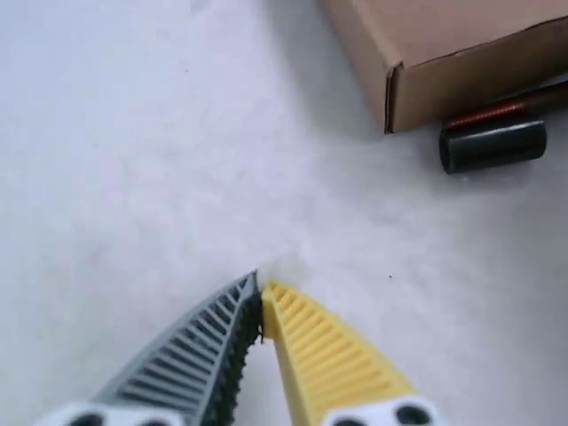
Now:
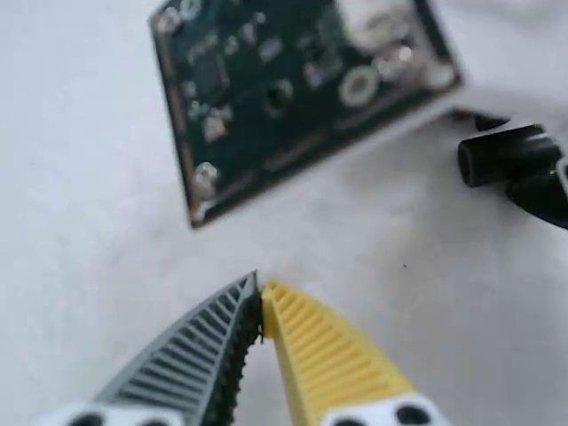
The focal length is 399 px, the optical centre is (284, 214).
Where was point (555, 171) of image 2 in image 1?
moved
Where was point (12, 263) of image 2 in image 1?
out of view
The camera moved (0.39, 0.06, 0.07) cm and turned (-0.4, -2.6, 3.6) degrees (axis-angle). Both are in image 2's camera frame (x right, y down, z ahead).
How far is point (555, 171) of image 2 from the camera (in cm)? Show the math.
In image 1: it moved, so can't triangulate
Depth ~ 14.2 cm
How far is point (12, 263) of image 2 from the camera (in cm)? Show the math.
In image 1: out of view, so can't triangulate
Depth ~ 24.5 cm
